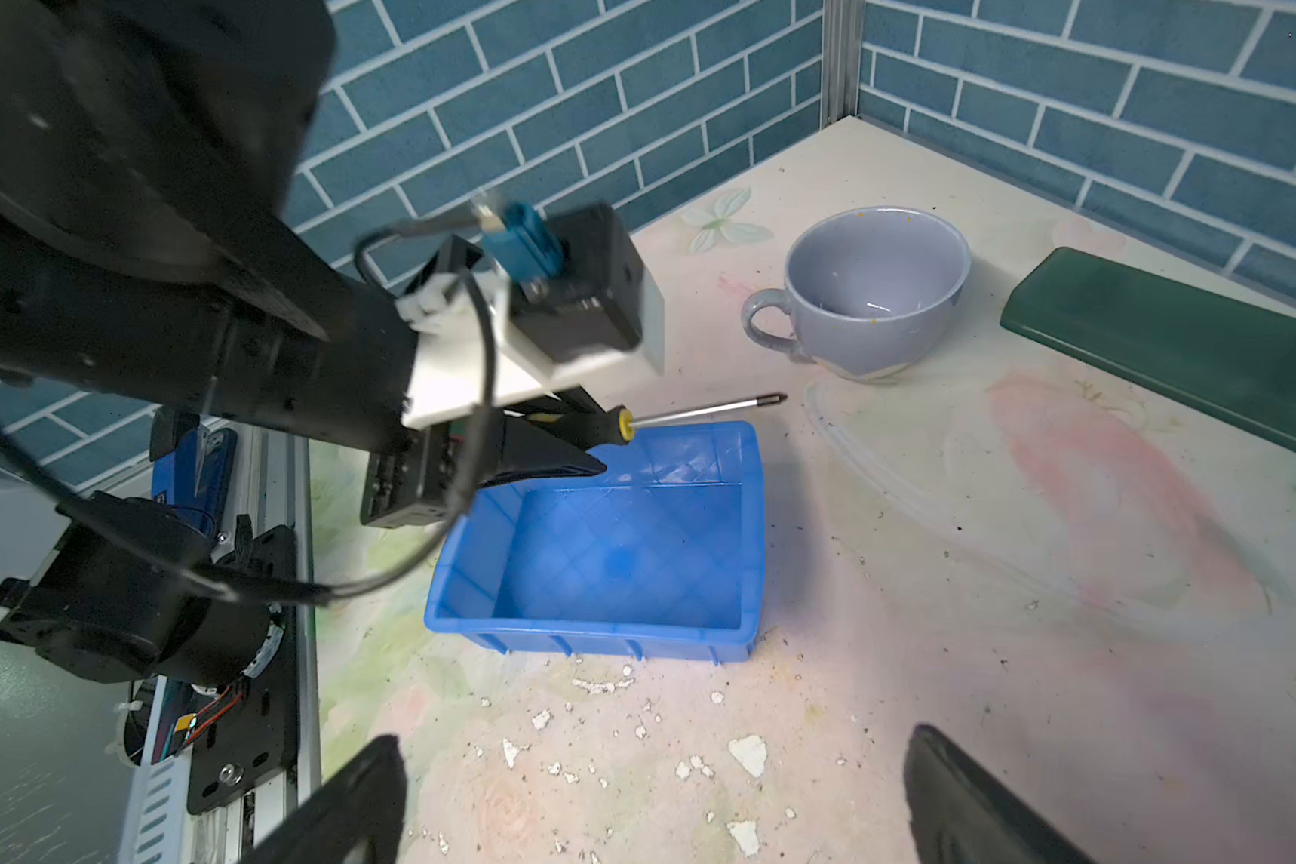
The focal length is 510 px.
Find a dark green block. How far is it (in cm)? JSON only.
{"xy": [1104, 322], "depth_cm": 35.2}
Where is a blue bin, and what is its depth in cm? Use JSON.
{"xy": [621, 561], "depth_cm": 35.8}
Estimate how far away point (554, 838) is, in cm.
27.9
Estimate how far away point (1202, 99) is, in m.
0.370
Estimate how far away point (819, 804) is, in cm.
26.0
